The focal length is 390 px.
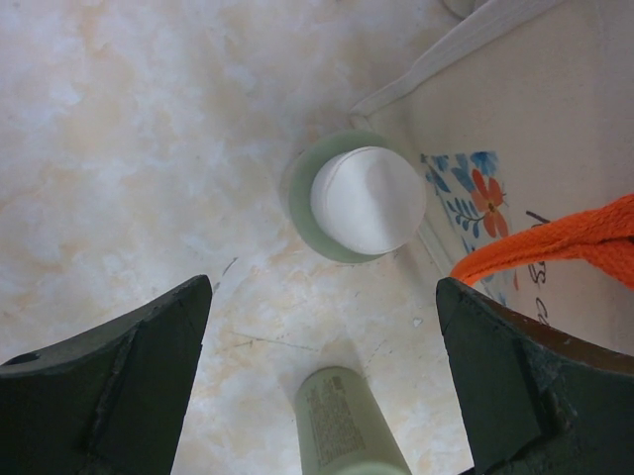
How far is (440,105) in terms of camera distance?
0.216m

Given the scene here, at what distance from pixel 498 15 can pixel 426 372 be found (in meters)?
0.300

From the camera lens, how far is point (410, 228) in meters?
0.169

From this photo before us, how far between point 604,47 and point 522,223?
86 mm

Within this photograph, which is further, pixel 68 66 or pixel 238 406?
pixel 238 406

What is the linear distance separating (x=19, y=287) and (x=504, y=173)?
0.348m

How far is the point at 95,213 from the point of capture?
11.71 inches

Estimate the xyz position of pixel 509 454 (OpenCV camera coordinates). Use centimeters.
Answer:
(4.5, 5.2, 9.1)

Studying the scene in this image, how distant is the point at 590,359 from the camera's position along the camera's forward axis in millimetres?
73

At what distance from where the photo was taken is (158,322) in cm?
10.5

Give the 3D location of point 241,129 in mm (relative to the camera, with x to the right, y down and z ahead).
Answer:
(-63, -85, 303)

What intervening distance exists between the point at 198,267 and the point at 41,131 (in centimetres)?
15.3

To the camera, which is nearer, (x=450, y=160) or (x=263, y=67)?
(x=450, y=160)

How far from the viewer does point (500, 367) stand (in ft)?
0.313

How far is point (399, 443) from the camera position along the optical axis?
0.359 m

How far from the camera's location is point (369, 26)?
11.97 inches

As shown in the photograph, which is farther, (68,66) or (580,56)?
(68,66)

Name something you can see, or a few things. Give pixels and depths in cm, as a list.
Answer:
- sage-green bottle (367, 198): 16.5 cm
- table (248, 396): 33.4 cm
